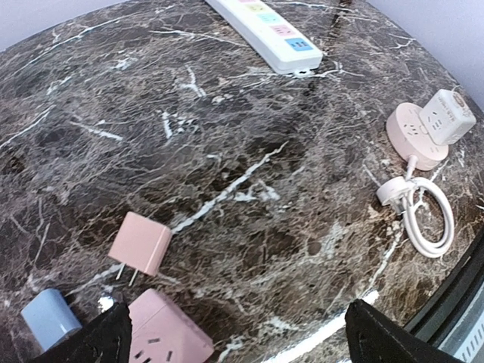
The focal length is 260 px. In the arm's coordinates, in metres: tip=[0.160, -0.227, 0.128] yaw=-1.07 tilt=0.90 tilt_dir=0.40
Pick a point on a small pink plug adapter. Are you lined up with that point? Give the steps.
Small pink plug adapter: pixel (140, 243)
Where the gripper would land if lowered straight down: (223, 313)
Gap right in the picture ~ -0.068 m
Gap up in the picture ~ 0.052 m
Picture right, in the arm's axes = (cos(yaw), sin(yaw)) = (cos(-1.07), sin(-1.07)) = (0.480, -0.877)
Picture up, in the arm's axes = (-sin(yaw), cos(yaw)) = (0.877, 0.480)
Move = gap right * picture right + gap up * picture up = -0.068 * (0.480, -0.877) + 0.052 * (0.877, 0.480) = (0.013, 0.085) m
Target = tip + move = (0.160, -0.227) + (0.013, 0.085) = (0.173, -0.142) m
Length of the move = sqrt(0.013**2 + 0.085**2) = 0.086 m
Lined up (within 0.02 m)? 0.086 >= 0.02, so no
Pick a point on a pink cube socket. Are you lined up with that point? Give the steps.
Pink cube socket: pixel (162, 336)
Where the gripper would land if lowered straight down: (223, 313)
Gap right in the picture ~ -0.041 m
Gap up in the picture ~ -0.015 m
Picture right, in the arm's axes = (cos(yaw), sin(yaw)) = (cos(-1.07), sin(-1.07)) = (0.480, -0.877)
Picture up, in the arm's axes = (-sin(yaw), cos(yaw)) = (0.877, 0.480)
Move = gap right * picture right + gap up * picture up = -0.041 * (0.480, -0.877) + (-0.015) * (0.877, 0.480) = (-0.033, 0.029) m
Target = tip + move = (0.160, -0.227) + (-0.033, 0.029) = (0.127, -0.198) m
Length of the move = sqrt((-0.033)**2 + 0.029**2) = 0.044 m
Lined up (within 0.02 m)? 0.044 >= 0.02, so no
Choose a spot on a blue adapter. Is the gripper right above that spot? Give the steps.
Blue adapter: pixel (49, 318)
Where the gripper would land if lowered straight down: (223, 313)
Gap right in the picture ~ -0.146 m
Gap up in the picture ~ -0.021 m
Picture right, in the arm's axes = (cos(yaw), sin(yaw)) = (cos(-1.07), sin(-1.07)) = (0.480, -0.877)
Picture up, in the arm's axes = (-sin(yaw), cos(yaw)) = (0.877, 0.480)
Move = gap right * picture right + gap up * picture up = -0.146 * (0.480, -0.877) + (-0.021) * (0.877, 0.480) = (-0.088, 0.118) m
Target = tip + move = (0.160, -0.227) + (-0.088, 0.118) = (0.072, -0.109) m
Length of the move = sqrt((-0.088)**2 + 0.118**2) = 0.147 m
Lined up (within 0.02 m)? 0.147 >= 0.02, so no
